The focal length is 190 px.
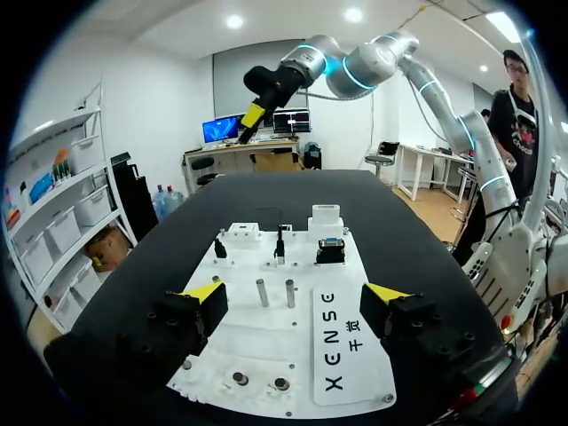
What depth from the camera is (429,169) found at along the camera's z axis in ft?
8.358

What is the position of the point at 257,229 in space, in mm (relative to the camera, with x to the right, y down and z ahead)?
(-64, 23, 337)

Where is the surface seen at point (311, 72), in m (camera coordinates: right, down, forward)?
(0.042, -0.316, 0.318)

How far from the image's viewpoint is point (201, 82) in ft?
7.520

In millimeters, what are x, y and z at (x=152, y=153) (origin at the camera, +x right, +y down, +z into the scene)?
(-1707, -766, 1706)

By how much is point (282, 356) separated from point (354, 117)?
323.2 centimetres

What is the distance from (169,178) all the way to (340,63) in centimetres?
249.9

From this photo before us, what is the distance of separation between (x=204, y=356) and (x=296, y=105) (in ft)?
10.837

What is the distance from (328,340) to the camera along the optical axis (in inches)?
6.07

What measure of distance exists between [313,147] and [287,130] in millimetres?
517

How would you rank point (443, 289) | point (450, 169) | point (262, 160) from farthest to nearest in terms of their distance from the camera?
point (450, 169) > point (262, 160) > point (443, 289)

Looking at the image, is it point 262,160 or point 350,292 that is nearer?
point 350,292

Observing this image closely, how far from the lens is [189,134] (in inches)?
92.90

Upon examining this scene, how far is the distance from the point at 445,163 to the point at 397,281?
3662 mm

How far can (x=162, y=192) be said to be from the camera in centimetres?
172.3

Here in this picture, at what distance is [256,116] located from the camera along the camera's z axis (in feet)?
0.899

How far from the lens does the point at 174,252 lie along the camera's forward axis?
30.4 centimetres

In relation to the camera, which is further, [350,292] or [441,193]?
[441,193]

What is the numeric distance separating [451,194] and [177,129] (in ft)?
14.879

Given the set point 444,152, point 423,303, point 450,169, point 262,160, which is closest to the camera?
point 423,303

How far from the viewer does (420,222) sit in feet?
1.150

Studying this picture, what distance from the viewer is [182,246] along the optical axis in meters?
0.322

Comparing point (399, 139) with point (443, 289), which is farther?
point (399, 139)
